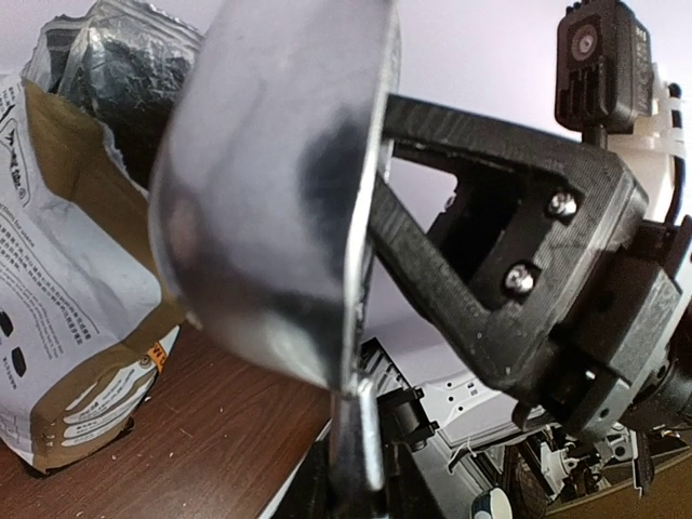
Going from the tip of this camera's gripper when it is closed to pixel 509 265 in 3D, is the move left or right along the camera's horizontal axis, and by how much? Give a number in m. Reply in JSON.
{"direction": "right", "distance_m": 0.036}

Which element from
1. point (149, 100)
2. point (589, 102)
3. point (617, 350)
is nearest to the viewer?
point (617, 350)

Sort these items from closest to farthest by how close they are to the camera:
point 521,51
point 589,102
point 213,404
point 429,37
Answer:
point 589,102, point 213,404, point 521,51, point 429,37

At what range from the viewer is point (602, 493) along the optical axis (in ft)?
6.42

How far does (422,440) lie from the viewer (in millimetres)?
414

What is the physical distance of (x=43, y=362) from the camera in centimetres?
12.6

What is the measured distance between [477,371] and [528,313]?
0.058 ft

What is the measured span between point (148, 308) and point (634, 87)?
0.20m

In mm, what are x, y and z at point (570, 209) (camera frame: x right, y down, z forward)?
(50, -14, 74)

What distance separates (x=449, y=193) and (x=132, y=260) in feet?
1.73

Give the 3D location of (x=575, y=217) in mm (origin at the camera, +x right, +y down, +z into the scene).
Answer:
(51, -12, 74)

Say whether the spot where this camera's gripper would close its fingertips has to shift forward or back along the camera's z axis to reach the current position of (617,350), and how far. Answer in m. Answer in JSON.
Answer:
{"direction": "back", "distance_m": 0.025}

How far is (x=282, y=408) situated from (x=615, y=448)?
0.70 m

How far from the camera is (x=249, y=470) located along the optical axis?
0.37 m

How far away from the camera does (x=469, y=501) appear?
644 millimetres

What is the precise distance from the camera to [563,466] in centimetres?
98.4

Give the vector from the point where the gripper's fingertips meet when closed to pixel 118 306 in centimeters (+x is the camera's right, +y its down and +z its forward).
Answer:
(-10.0, -3.7, 3.6)

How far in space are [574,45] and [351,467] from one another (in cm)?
15.9

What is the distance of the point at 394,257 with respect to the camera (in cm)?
7.8

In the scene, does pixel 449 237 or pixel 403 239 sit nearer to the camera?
pixel 403 239

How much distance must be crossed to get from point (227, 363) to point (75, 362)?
0.32 metres

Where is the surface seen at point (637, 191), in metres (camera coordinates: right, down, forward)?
(0.071, -0.019, 0.071)

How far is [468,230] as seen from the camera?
0.396ft

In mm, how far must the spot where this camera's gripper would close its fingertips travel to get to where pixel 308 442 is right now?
419

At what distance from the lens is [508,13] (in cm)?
44.8

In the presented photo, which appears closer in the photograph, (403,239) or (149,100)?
(403,239)

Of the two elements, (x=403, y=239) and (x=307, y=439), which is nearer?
(x=403, y=239)
